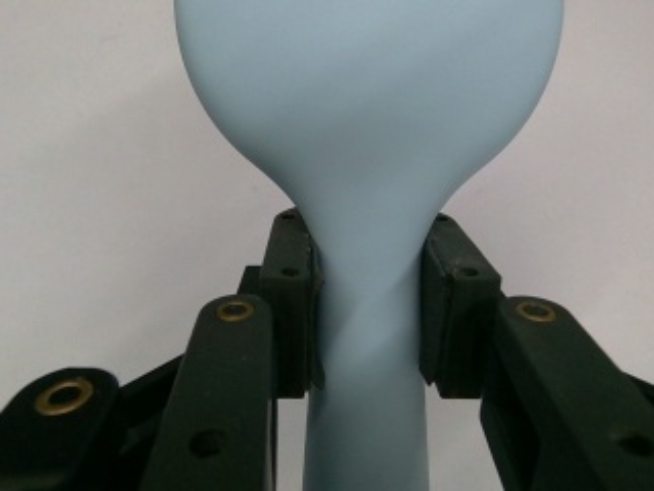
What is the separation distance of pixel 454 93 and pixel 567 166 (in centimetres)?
19.0

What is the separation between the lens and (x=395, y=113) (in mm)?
73

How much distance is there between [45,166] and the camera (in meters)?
0.22

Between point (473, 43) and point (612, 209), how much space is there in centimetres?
19.4

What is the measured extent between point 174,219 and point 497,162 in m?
0.17

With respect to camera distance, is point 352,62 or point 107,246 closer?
point 352,62

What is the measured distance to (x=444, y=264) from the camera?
0.09m

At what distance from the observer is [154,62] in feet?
0.81

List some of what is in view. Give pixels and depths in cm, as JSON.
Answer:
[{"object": "hairbrush", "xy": [370, 105], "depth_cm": 7.3}]

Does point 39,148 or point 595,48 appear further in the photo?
point 595,48

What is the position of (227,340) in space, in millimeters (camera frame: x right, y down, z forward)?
(-15, 14, 66)

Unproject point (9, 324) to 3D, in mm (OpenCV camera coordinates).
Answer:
(-139, 34, 193)

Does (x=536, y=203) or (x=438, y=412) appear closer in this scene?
(x=438, y=412)

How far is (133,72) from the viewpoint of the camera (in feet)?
0.80

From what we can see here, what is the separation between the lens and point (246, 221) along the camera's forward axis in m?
0.21

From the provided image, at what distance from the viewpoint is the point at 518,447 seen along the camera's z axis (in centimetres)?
6.8

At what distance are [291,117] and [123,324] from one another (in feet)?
0.51

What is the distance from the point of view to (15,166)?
0.22 metres
